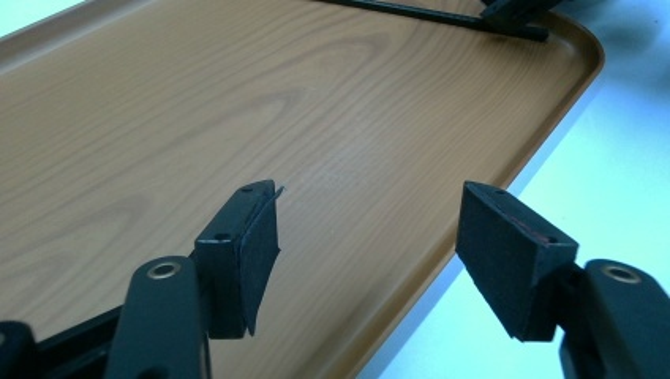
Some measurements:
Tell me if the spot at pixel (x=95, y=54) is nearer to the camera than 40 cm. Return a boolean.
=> true
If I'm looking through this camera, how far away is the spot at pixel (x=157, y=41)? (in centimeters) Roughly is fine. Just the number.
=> 22
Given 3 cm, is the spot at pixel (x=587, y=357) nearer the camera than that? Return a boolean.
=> false
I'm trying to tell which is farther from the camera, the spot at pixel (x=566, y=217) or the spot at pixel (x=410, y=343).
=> spot at pixel (x=566, y=217)
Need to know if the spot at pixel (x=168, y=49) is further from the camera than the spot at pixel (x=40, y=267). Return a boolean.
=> true
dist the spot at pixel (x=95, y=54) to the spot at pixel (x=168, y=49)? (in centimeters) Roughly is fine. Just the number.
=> 4
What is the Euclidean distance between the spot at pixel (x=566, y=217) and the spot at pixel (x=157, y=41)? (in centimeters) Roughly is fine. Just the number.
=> 26
